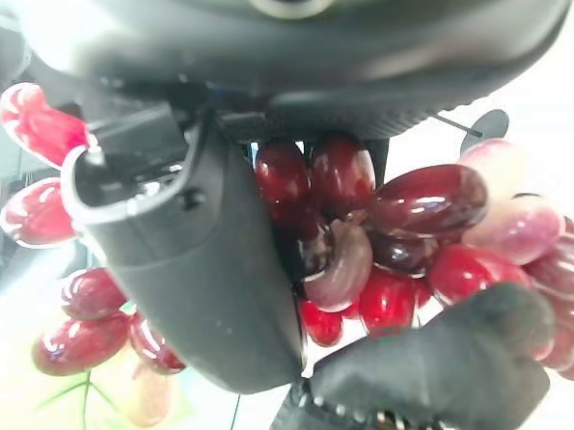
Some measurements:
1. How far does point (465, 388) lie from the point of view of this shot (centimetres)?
7.9cm
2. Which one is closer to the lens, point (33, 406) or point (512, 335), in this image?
Point (512, 335)
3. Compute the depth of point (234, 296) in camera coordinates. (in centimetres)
6.2cm
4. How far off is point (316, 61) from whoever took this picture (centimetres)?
4.5cm
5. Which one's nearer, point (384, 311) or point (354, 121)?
Point (354, 121)
